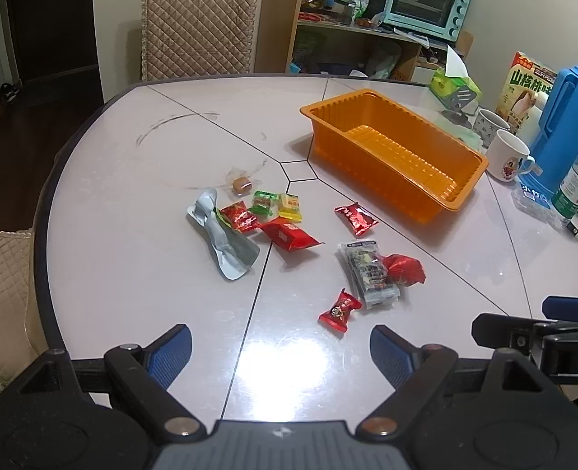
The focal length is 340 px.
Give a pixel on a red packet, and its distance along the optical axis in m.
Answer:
(356, 218), 0.432 m

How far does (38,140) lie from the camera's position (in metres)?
1.63

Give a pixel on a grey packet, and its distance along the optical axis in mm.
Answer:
(369, 271), 360 mm

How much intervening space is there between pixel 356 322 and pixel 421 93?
2.523 ft

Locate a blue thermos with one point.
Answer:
[572,128]

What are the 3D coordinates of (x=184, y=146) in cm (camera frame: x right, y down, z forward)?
(-16.5, -14.2, 50.4)

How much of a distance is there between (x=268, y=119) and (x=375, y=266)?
14.08 inches

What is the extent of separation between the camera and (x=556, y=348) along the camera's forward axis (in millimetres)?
110

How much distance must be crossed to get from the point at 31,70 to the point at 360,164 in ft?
10.46

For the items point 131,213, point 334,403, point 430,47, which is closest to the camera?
point 334,403

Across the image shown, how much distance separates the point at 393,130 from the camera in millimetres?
598

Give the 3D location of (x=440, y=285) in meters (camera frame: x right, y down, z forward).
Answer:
(0.194, 0.063, 0.396)

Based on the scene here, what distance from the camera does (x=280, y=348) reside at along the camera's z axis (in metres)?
0.31

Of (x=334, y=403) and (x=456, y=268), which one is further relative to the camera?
(x=456, y=268)

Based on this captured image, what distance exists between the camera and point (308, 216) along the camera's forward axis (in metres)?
0.44

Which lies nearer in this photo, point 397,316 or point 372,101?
point 397,316

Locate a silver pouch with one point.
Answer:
[223, 242]

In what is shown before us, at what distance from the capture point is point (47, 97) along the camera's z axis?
1992 millimetres

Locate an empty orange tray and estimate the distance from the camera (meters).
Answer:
[465,188], 0.431 meters

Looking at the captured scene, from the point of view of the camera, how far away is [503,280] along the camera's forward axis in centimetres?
41.8

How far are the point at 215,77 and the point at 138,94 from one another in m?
0.18

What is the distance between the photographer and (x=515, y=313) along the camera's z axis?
382mm

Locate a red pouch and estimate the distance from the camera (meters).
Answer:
(403,269), 0.345 meters
